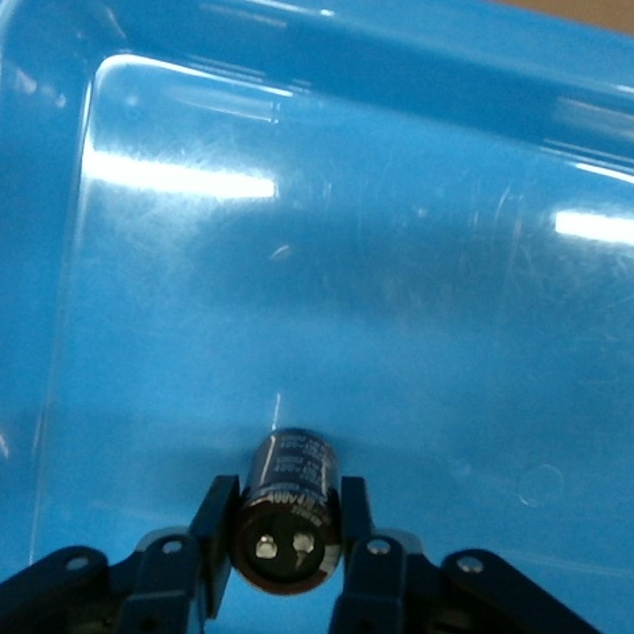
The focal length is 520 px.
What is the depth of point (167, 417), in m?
0.177
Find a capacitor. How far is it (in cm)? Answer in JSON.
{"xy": [286, 508], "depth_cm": 13.5}
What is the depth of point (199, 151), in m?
0.159
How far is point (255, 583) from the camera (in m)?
0.139
